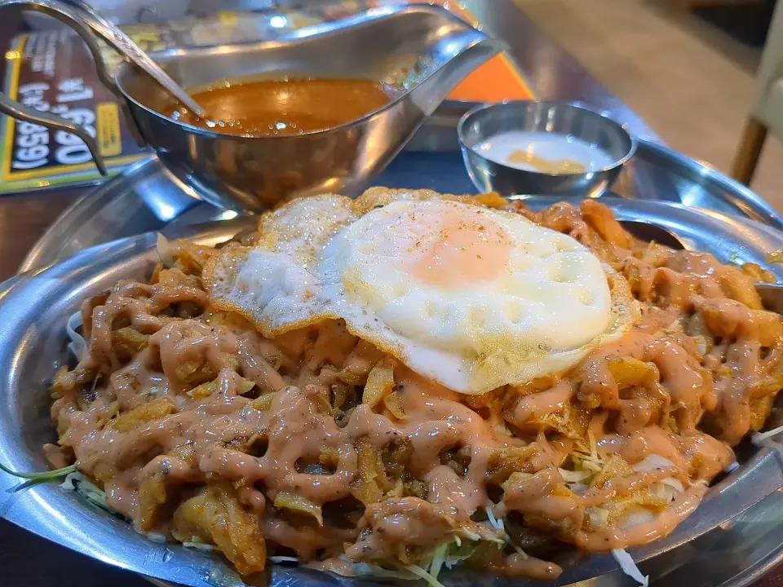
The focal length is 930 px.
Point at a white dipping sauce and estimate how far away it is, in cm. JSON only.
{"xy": [543, 152], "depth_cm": 36.4}
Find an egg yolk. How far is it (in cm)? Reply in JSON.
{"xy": [449, 245], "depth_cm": 25.6}
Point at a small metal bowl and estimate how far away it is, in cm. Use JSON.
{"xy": [541, 123], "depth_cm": 37.8}
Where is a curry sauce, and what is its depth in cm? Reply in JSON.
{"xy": [284, 105], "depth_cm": 33.7}
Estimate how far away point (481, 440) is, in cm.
22.9
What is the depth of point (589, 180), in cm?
32.8
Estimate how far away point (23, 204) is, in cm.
34.0
